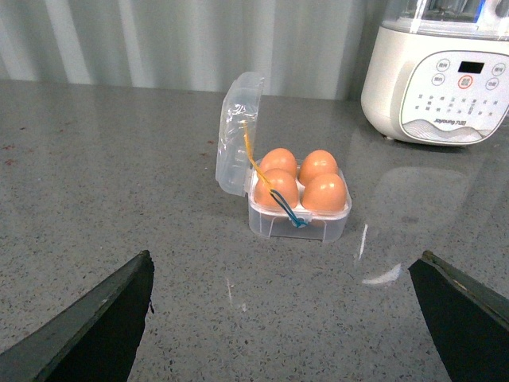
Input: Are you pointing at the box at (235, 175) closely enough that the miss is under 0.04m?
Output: nope
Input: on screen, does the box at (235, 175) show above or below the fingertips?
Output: above
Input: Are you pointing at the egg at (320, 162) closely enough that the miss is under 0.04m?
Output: nope
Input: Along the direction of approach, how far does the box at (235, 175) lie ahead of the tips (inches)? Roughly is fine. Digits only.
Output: 7
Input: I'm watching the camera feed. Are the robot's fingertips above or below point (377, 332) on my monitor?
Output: above
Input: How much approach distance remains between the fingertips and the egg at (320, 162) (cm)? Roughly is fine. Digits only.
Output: 23
